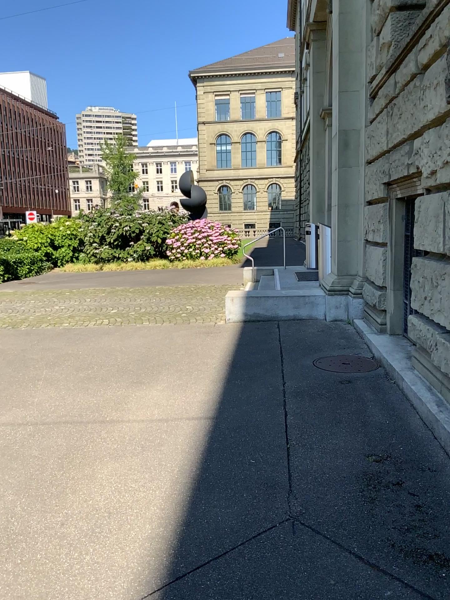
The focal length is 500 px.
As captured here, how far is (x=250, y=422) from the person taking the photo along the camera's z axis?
3768 mm

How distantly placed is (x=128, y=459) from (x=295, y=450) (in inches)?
42.7

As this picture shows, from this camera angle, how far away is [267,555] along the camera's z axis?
2264mm

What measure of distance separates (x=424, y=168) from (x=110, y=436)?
10.5 ft

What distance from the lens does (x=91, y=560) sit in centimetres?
229

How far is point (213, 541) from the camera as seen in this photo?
7.82 feet

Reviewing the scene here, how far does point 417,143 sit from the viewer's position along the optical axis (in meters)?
4.19

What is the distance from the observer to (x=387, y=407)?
3.85m

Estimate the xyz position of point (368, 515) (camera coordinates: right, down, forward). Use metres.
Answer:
(0.73, 1.12, 2.52)

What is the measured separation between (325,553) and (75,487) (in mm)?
1473

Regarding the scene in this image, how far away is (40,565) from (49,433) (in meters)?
1.52

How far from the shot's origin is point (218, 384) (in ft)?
15.4

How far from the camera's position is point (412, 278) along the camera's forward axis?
4324mm

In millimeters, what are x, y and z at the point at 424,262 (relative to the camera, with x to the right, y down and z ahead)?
(1644, -254, 4098)

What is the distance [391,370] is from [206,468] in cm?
219

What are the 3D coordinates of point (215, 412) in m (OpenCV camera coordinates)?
(-0.07, 0.95, 4.00)

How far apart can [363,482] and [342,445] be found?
1.53 ft

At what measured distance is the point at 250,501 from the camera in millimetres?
2709
